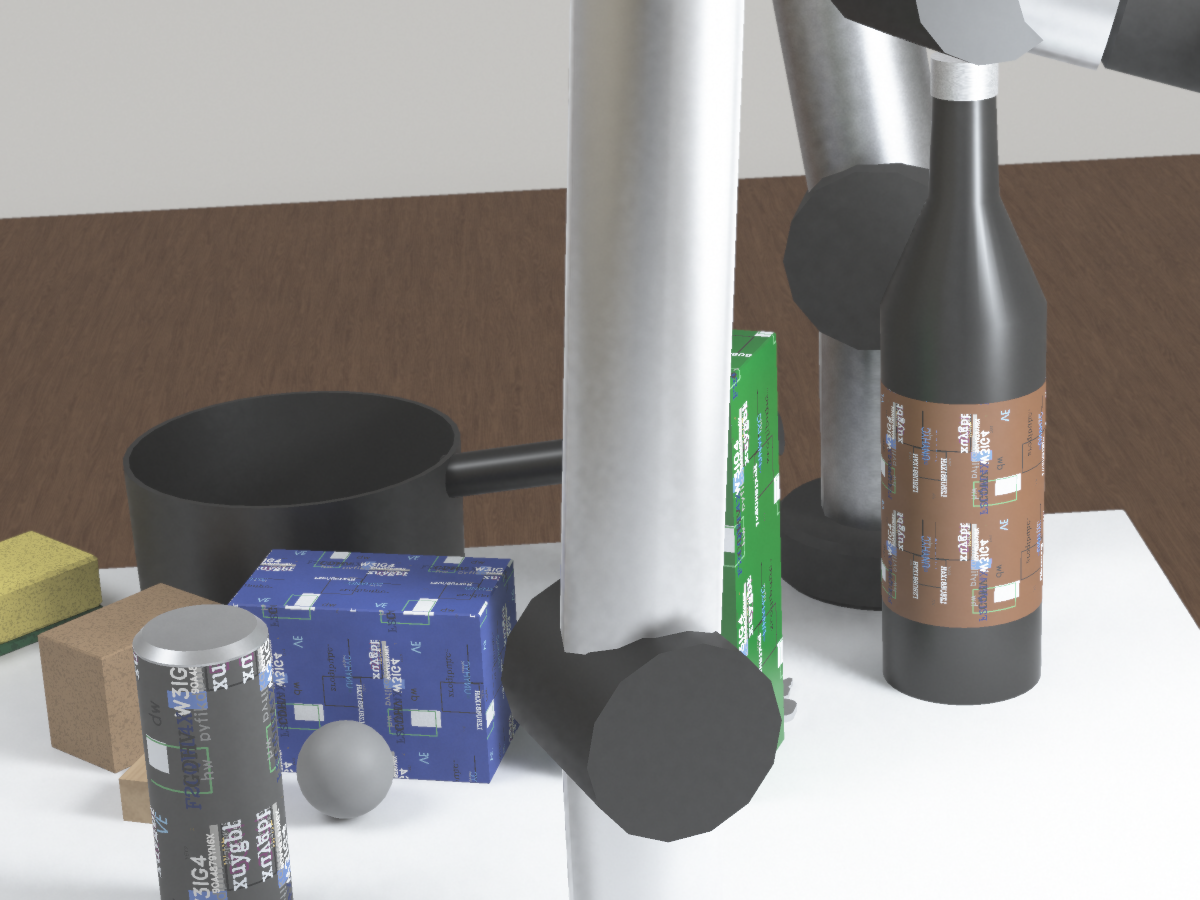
- what depth is the ball located at [345, 769] at
- 1.17 meters.
- Estimate how far the bottle located at [962, 423] lies from the box located at [391, 654] in the physical scene.
- 0.28 meters.
- How much distance separates the camera from the box located at [391, 654]?
- 1.20 meters.
- how far apart pixel [1139, 743] and the ball located at [345, 769]
- 0.36 meters.
- Guess how far the bottle located at [962, 423] is from the lens.
- 1.22 meters.
- How far into the scene is pixel [195, 255], counting from the camera?
- 5.50 meters.
- Give the range difference of pixel [45, 242] relative to pixel [697, 300].
- 4.74 meters.
